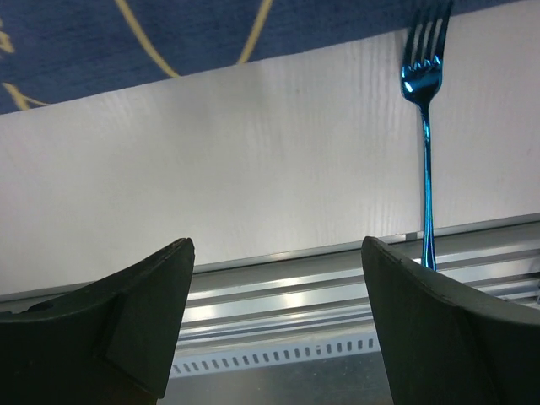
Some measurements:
The surface at (3, 91) and the surface at (187, 201): distance? Roughly is fine. Reply in plain English.
Between the surface at (3, 91) and the surface at (187, 201), the distance is 121 mm.
Locate a fork with one point.
(424, 126)
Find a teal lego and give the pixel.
I can't find the teal lego in this picture.
